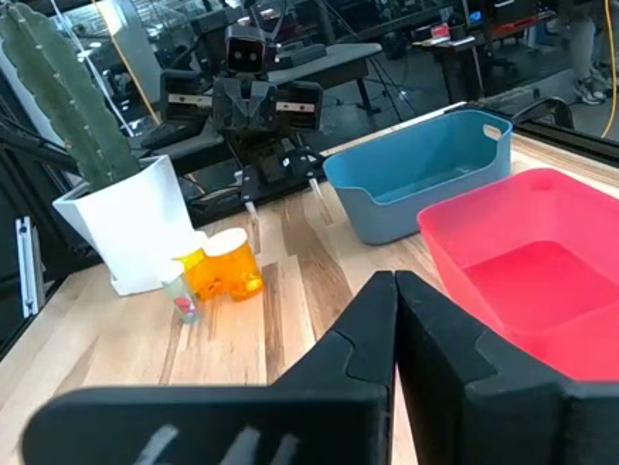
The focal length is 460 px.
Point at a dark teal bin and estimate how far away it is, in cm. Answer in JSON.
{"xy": [432, 160], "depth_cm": 61.3}
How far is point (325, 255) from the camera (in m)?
0.525
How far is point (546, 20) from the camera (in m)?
2.349
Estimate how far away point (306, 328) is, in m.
0.410
